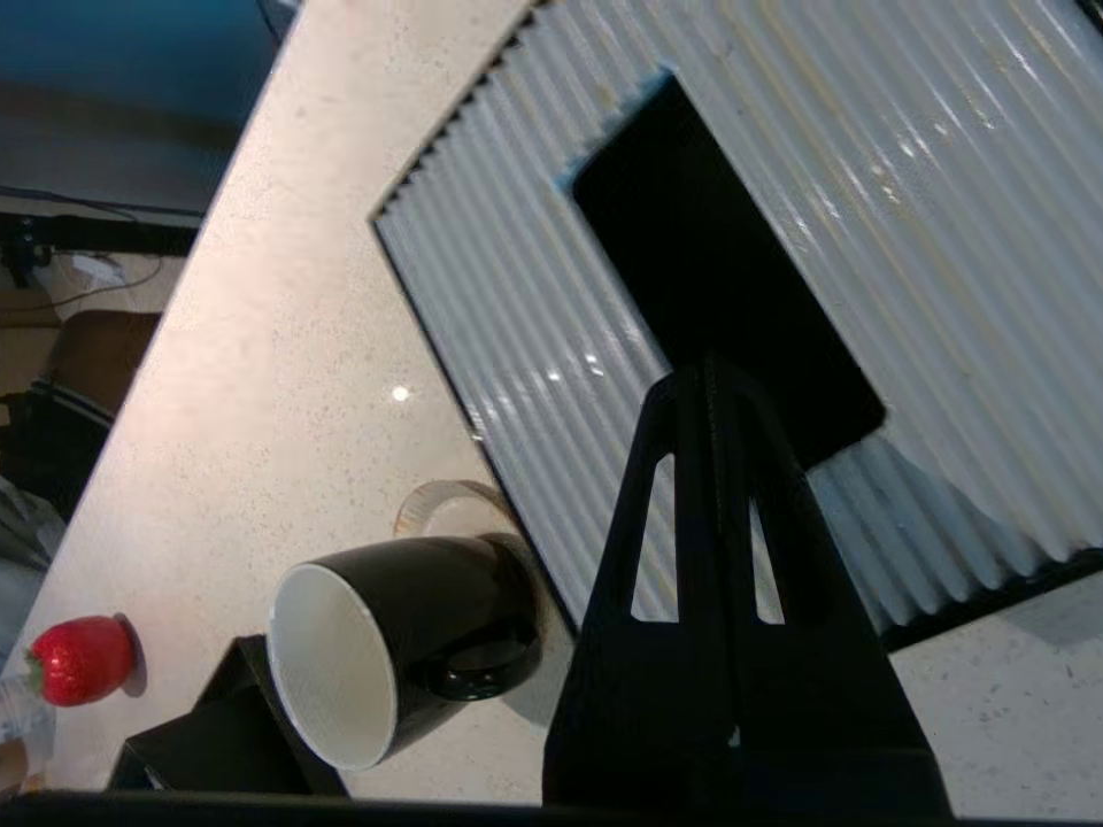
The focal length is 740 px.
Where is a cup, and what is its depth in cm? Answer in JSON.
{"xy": [402, 627], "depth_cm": 29.6}
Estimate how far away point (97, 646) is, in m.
0.637
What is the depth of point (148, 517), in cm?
61.5
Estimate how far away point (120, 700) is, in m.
0.705
